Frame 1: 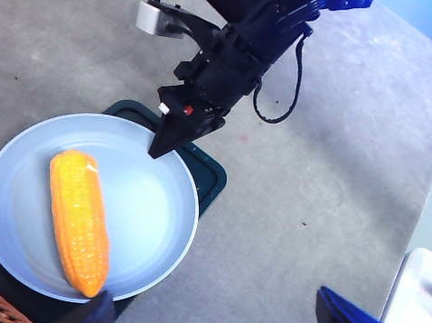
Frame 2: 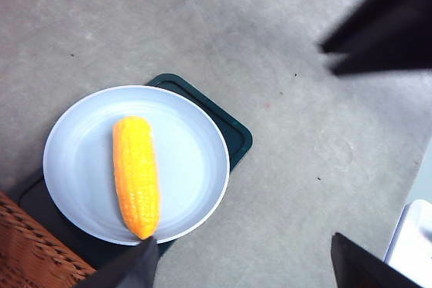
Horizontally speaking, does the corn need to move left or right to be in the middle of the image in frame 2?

Right.

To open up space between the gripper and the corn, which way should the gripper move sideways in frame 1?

Right.

